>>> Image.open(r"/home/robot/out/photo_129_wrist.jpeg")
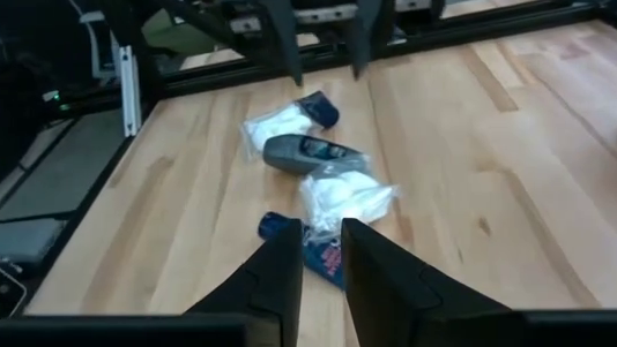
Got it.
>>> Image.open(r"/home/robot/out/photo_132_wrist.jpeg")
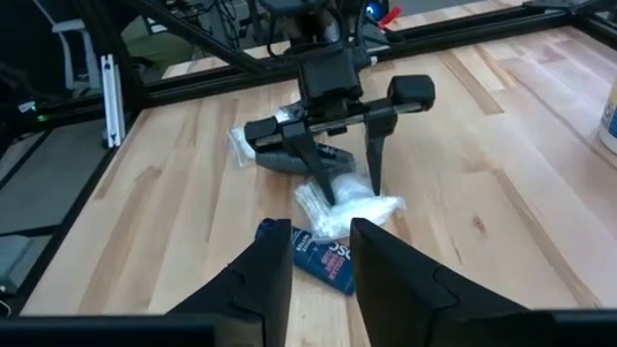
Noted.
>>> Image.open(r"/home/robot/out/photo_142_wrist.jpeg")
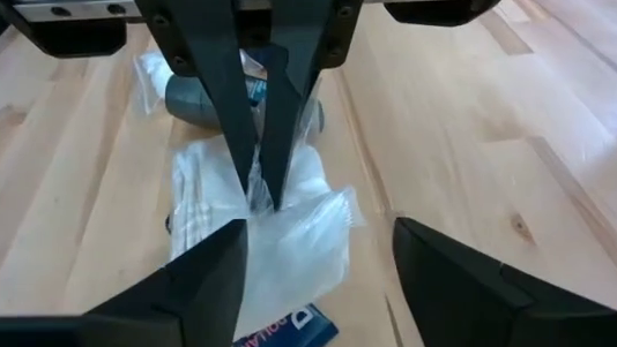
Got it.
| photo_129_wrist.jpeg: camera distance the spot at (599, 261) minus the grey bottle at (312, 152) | -12 cm |
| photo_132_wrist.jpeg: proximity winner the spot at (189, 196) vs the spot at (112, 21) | The spot at (189, 196) |
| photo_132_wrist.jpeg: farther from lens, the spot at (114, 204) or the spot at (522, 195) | The spot at (114, 204) |
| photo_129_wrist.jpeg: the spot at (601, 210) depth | 32 cm |
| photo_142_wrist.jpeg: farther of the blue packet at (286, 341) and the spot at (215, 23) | The blue packet at (286, 341) |
